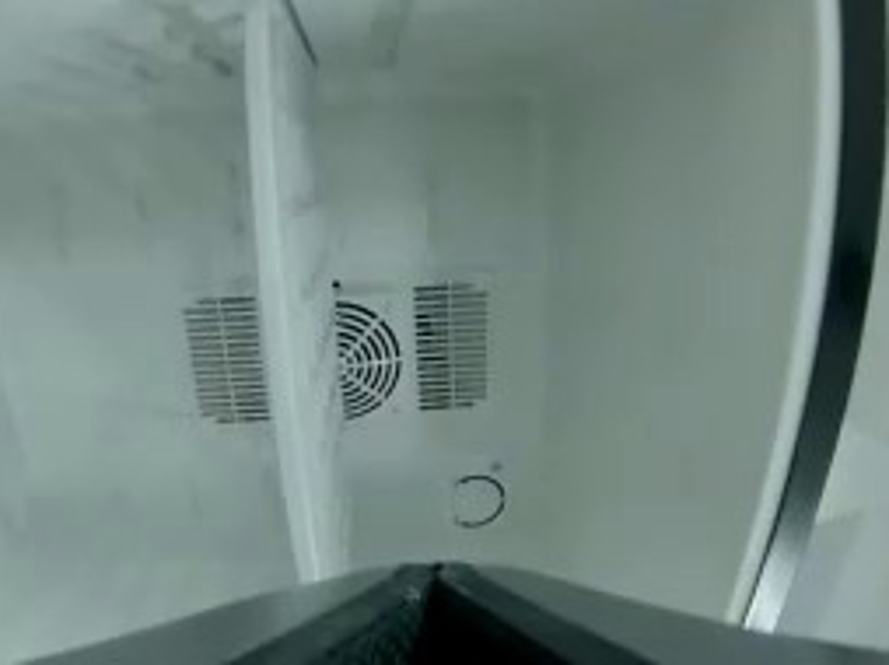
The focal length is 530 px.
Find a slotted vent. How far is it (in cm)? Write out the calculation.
Location: (446, 313)
Edges: (451, 285), (451, 407)
Span in the image = 407 − 285 = 122 px
Physical span ≈ 8.3 cm
Depth = focal length × physical span ÷ span in the image = 530 × 8.3 ÷ 122 = 36.1 cm
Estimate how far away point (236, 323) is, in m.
0.32
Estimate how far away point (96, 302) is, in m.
0.31
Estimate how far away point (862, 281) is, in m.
0.13
